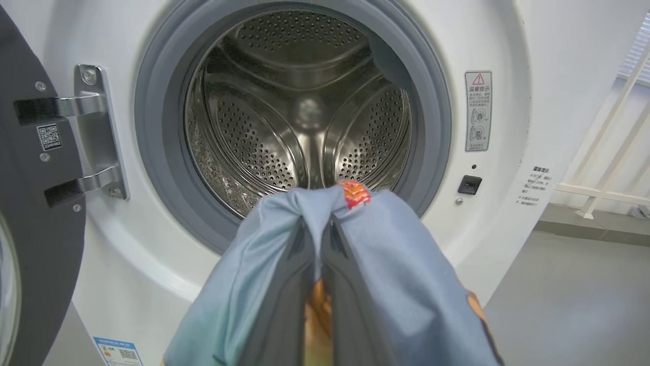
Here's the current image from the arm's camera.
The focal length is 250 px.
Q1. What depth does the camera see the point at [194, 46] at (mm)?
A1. 219 millimetres

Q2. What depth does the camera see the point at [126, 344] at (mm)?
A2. 363 millimetres

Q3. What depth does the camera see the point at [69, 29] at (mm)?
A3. 200 millimetres

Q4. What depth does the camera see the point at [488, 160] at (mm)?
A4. 270 millimetres

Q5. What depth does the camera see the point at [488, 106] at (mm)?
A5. 245 millimetres

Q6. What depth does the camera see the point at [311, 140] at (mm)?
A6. 589 millimetres

